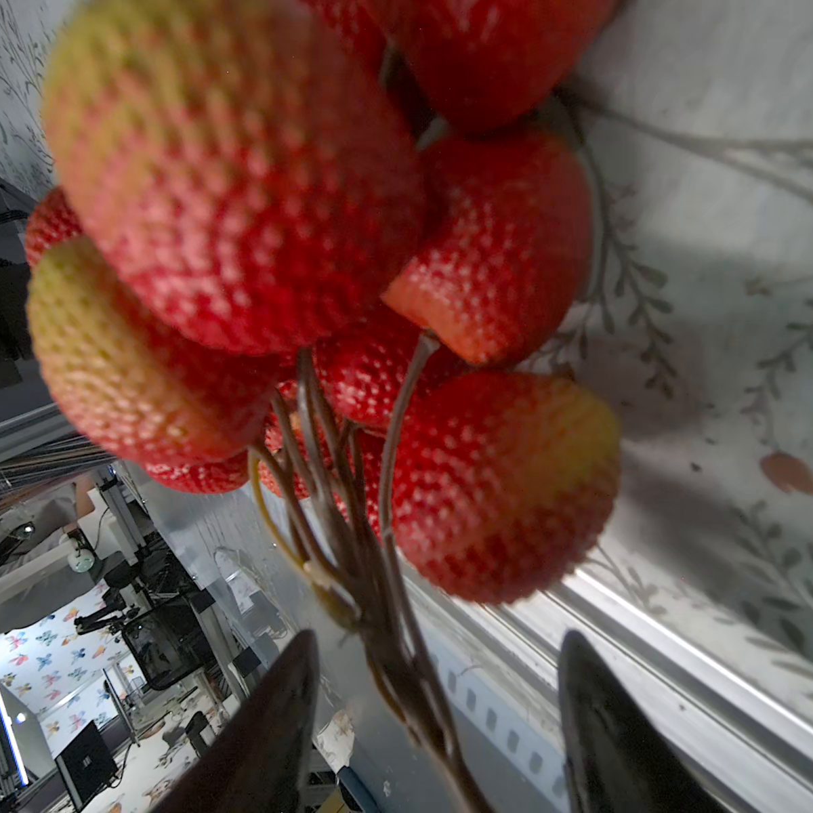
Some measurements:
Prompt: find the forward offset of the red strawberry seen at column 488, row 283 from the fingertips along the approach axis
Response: Something like 0.7 centimeters.

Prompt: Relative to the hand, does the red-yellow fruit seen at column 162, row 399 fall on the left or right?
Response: That's left.

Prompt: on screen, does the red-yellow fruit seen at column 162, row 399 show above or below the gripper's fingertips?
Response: The red-yellow fruit seen at column 162, row 399 appears above the gripper's fingertips in the image.

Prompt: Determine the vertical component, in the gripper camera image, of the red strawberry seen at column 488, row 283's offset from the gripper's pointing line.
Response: Approximately 7.1 centimeters up.

